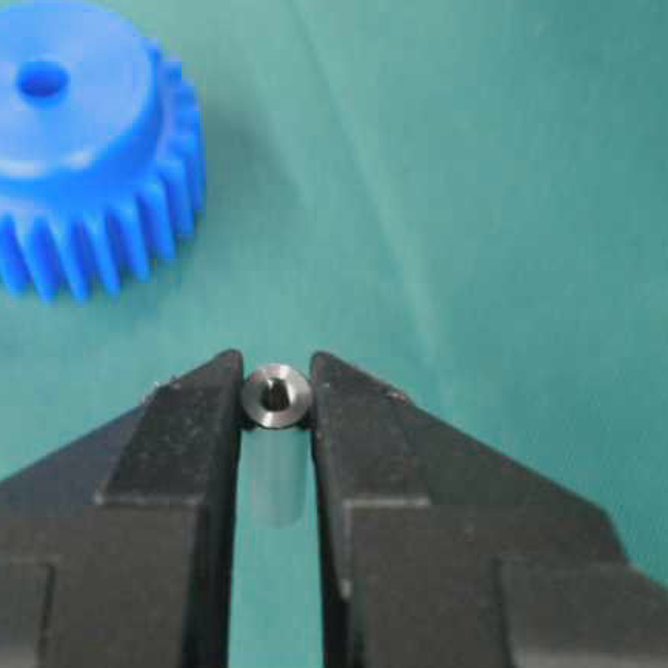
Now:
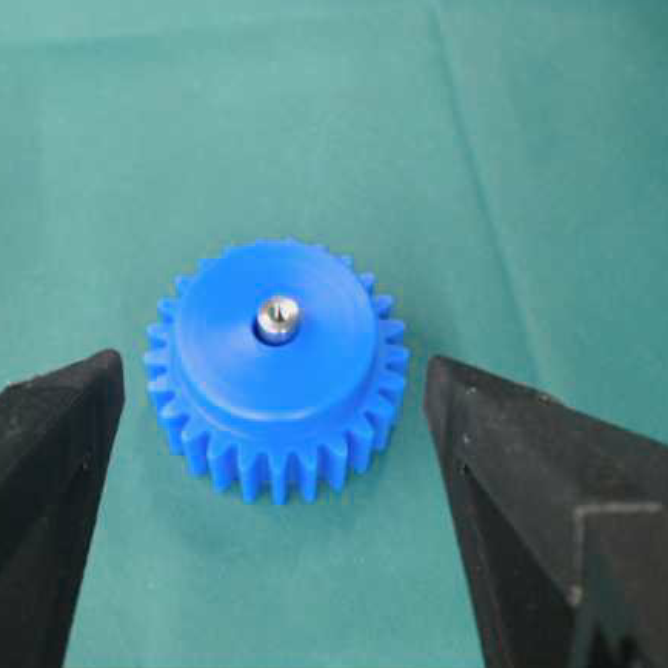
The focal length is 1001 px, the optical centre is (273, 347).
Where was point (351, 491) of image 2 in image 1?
[160, 282]
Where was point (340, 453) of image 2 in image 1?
[132, 221]
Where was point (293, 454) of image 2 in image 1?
[81, 229]
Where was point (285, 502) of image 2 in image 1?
[87, 297]
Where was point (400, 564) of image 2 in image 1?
[217, 345]
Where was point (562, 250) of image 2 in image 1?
[375, 32]
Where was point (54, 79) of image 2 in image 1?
out of view
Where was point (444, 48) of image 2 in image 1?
out of view
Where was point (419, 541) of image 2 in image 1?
[236, 321]
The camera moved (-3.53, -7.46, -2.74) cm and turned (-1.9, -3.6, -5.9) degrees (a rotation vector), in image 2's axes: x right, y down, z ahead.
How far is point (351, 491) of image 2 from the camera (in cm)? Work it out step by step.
Match in image 1: (160, 282)
Lens distortion: small
Corrected for the turn = (160, 282) rotated by (1.9, 3.6, 5.9) degrees = (232, 241)
Parallax in y = 241 - 491 = -250 px
Pixels from centre = 241 - 347 = -106 px
Depth = (focal length · move down - pixels from centre · move ahead) / parallax = (1001 · (-7.46) - (-106) · (-2.74)) / (-250) = (-7467.46 - 290.44) / (-250) = -7757.9 / (-250) = 31.0 cm
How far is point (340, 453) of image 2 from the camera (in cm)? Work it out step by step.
Match in image 1: (132, 221)
Lens distortion: small
Corrected for the turn = (132, 221) rotated by (1.9, 3.6, 5.9) degrees = (210, 177)
Parallax in y = 177 - 453 = -276 px
Pixels from centre = 177 - 347 = -170 px
Depth = (focal length · move down - pixels from centre · move ahead) / parallax = (1001 · (-7.46) - (-170) · (-2.74)) / (-276) = (-7467.46 - 465.8) / (-276) = -7933.26 / (-276) = 28.7 cm
